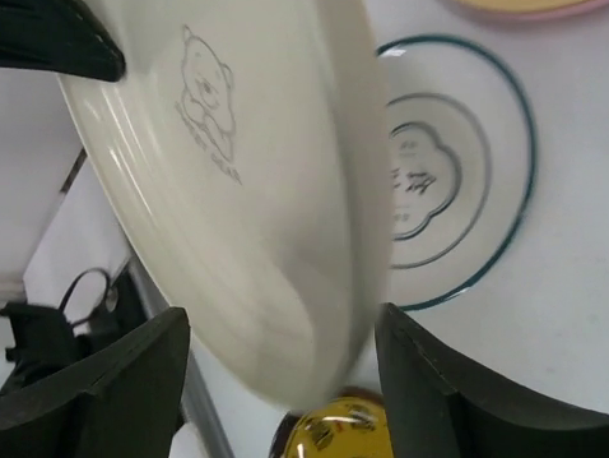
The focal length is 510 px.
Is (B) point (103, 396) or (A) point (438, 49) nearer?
(B) point (103, 396)

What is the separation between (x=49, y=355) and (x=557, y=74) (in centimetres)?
44.0

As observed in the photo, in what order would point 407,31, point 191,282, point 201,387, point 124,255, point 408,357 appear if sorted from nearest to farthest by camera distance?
point 408,357 < point 191,282 < point 407,31 < point 201,387 < point 124,255

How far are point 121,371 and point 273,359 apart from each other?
0.294ft

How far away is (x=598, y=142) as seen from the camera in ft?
0.870

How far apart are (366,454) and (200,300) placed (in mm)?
182

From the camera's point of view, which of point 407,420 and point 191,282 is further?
point 191,282

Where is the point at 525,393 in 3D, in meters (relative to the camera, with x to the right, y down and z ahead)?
(0.036, 0.026, 0.080)

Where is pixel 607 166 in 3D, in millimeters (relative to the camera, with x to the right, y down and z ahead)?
(156, -32, 261)

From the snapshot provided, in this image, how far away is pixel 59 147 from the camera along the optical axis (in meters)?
0.670

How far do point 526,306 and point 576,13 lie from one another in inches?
6.02

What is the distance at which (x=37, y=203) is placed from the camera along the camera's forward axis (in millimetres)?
717

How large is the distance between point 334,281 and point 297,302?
2.8 centimetres

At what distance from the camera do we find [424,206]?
325 millimetres

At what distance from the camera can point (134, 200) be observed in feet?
0.767

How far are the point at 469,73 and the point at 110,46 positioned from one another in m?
0.211

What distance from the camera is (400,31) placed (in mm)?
359

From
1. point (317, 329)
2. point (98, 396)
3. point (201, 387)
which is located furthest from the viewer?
point (201, 387)

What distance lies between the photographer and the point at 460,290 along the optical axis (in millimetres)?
300

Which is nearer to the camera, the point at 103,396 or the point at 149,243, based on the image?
the point at 103,396

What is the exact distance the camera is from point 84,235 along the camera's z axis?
656 millimetres

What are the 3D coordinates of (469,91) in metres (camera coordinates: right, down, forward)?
(0.101, -0.084, 0.312)

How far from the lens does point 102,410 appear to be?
0.084m
